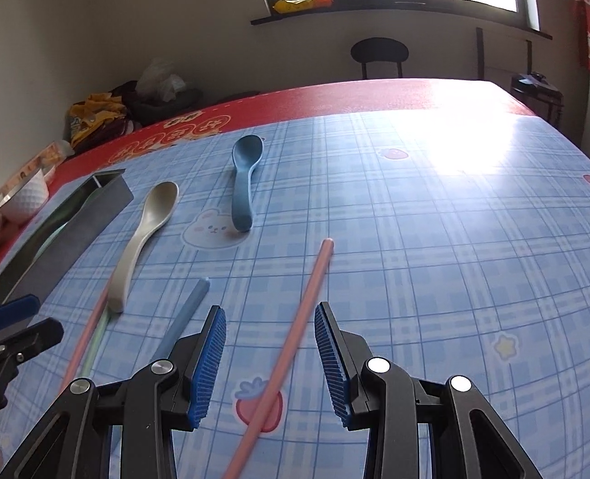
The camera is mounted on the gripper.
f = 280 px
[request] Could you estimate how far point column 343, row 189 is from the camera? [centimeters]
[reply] 23.5 cm
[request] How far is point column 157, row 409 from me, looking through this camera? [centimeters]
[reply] 5.3 cm
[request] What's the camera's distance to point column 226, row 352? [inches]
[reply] 5.7 in
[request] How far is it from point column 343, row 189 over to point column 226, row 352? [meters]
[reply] 0.160 m
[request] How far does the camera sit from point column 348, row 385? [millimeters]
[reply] 67 mm
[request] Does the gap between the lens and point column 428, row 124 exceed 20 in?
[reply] no
